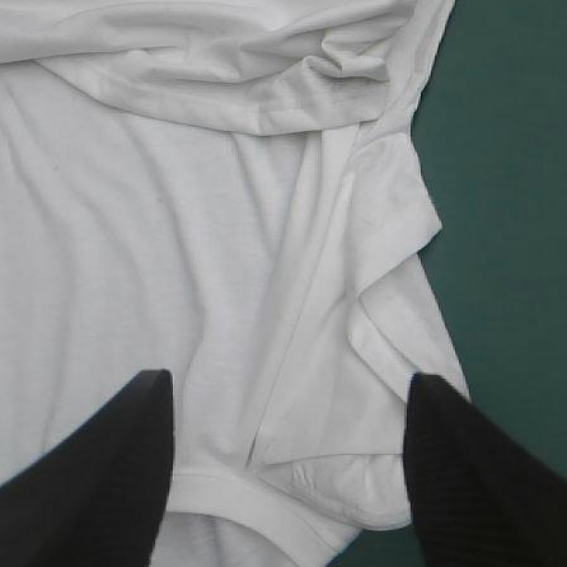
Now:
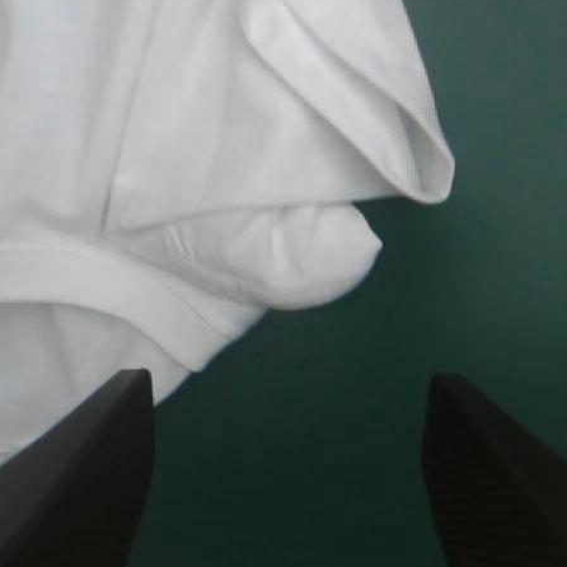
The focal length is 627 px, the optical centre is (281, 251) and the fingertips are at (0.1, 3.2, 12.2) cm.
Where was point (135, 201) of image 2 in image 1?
[273, 445]
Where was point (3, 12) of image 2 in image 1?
[201, 314]
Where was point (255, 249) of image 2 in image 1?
[355, 483]
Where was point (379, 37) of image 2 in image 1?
[431, 346]
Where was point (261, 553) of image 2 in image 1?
out of view
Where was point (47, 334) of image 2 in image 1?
[211, 541]
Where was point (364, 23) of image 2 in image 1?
[421, 337]
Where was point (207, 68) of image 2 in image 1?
[325, 359]
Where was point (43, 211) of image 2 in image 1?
[213, 448]
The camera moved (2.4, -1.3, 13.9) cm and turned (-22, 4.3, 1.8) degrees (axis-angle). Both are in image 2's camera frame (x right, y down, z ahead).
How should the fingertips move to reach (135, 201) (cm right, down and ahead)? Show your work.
Same point in image 1: (273, 445)
Lens distortion: small
With the camera's turn undone = (273, 445) rotated by (22, -4.3, -1.8) degrees = (229, 199)
Shift in x = 229 - 135 = 94 px
Pixels from centre = 229 - 281 = -52 px
Depth = (focal length · move right - pixels from centre · move ahead) / shift = (627 · 2.4 - (-52) · 13.9) / 94 = (1504.8 - (-722.8)) / 94 = 2227.6 / 94 = 23.7 cm
Right of the camera = (x - centre x) · depth / focal length = (135 - 281) · 23.7 / 627 = -5.5 cm
Down from the camera = (y - centre y) · depth / focal length = (201 - 251) · 23.7 / 627 = -1.9 cm
From the fingertips = (right, down, depth) - fingertips = (-5.5, -1.9, 23.7) - (0.1, 3.2, 12.2) = (-5.6, -5.1, 11.5) cm
Is that point where the fingertips would close? no
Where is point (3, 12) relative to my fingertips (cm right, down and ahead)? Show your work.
Same point in image 1: (201, 314)
Lens distortion: small
With the camera's turn undone = (201, 314) rotated by (22, -4.3, -1.8) degrees = (146, 71)
Shift in x = 146 - 3 = 143 px
Pixels from centre = 146 - 281 = -135 px
Depth = (focal length · move right - pixels from centre · move ahead) / shift = (627 · 2.4 - (-135) · 13.9) / 143 = (1504.8 - (-1876.5)) / 143 = 3381.3 / 143 = 23.6 cm
Right of the camera = (x - centre x) · depth / focal length = (3 - 281) · 23.6 / 627 = -10.5 cm
Down from the camera = (y - centre y) · depth / focal length = (12 - 251) · 23.6 / 627 = -9.0 cm
From the fingertips = (right, down, depth) - fingertips = (-10.5, -9.0, 23.6) - (0.1, 3.2, 12.2) = (-10.6, -12.2, 11.4) cm
Is that point where the fingertips would close? no
